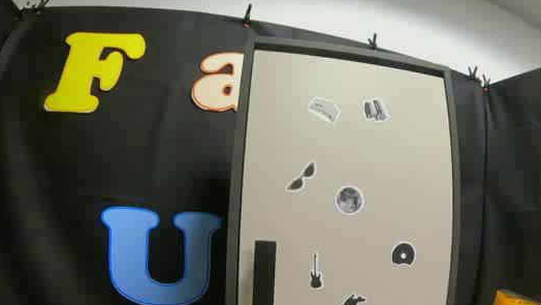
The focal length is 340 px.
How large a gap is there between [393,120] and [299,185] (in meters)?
0.207

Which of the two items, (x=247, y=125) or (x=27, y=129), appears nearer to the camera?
(x=247, y=125)

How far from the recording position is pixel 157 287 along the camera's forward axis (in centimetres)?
77.5

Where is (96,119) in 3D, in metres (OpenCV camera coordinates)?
(-0.498, -0.115, 0.850)

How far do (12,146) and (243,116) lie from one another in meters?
0.764

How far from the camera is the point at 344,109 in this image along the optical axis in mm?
527

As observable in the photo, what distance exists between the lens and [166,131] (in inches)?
35.10

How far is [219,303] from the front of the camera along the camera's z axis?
80.2 centimetres

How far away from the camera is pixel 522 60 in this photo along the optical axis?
69.58 inches

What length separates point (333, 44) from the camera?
0.567 metres

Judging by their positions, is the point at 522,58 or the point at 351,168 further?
the point at 522,58

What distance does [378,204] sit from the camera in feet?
1.611

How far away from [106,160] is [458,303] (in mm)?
1317

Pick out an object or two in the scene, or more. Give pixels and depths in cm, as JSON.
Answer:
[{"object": "dark vertical handle", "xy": [263, 284], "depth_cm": 43.2}]

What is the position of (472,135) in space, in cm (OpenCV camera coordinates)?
(82.0, -9.2, 116.9)

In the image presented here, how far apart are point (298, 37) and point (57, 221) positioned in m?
1.012

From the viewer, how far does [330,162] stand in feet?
1.649

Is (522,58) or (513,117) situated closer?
(513,117)
